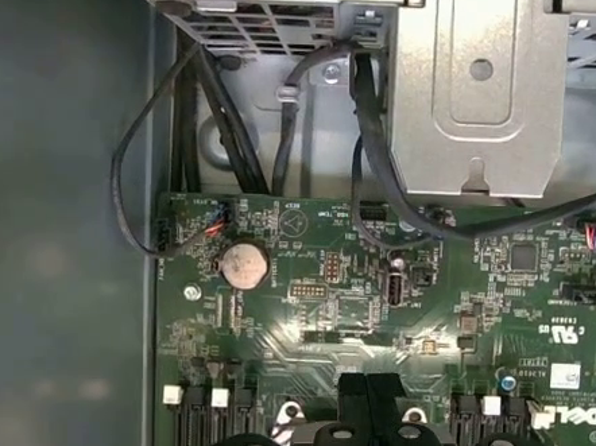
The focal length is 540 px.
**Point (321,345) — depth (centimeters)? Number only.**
24.4

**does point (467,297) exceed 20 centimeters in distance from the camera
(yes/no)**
yes

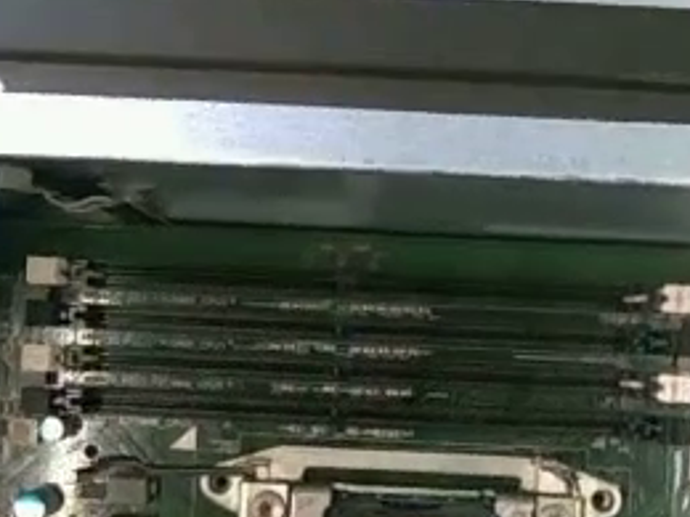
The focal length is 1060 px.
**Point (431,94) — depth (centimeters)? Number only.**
11.3

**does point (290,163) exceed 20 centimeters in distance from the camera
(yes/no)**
no

